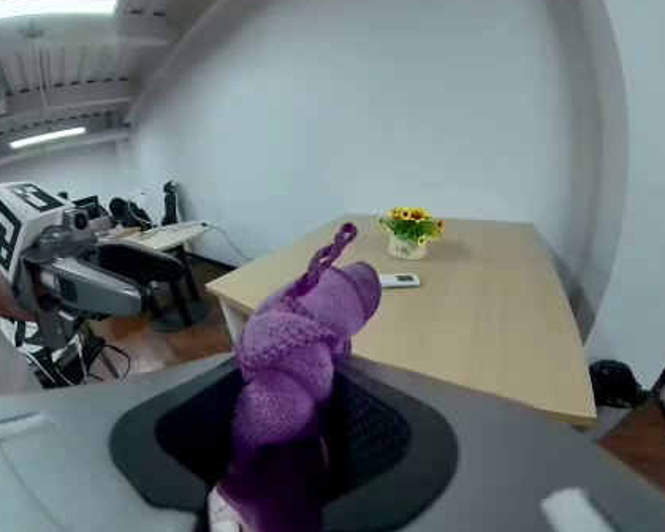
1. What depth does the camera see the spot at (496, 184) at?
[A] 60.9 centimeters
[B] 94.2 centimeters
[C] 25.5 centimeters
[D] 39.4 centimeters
B
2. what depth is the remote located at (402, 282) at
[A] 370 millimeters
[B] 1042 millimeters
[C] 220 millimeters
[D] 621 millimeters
D
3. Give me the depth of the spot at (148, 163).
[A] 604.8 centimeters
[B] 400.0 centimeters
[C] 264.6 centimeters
C
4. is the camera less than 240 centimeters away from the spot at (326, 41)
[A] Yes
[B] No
A
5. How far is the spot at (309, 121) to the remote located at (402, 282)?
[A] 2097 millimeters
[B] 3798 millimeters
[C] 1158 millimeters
C
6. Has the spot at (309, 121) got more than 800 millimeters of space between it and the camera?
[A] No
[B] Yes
B
